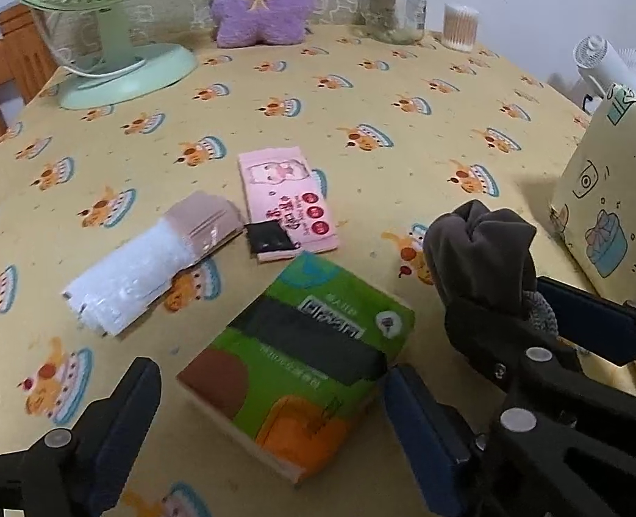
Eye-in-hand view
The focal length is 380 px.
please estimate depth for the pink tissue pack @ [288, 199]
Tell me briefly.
Estimated at 19.6 cm.

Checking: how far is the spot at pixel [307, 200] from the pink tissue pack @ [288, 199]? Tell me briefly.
The distance is about 1.0 cm.

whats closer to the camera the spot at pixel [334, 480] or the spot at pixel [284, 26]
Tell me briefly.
The spot at pixel [334, 480] is nearer the lens.

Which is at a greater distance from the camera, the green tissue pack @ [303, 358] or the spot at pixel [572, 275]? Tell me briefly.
Farther: the spot at pixel [572, 275]

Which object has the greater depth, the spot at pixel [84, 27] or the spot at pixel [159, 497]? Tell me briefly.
Looks like the spot at pixel [84, 27].

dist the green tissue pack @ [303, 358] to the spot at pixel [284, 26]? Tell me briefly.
That's roughly 45.8 cm.

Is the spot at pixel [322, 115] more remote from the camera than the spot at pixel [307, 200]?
Yes

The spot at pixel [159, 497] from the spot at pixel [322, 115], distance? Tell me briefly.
Looks like 27.9 cm.

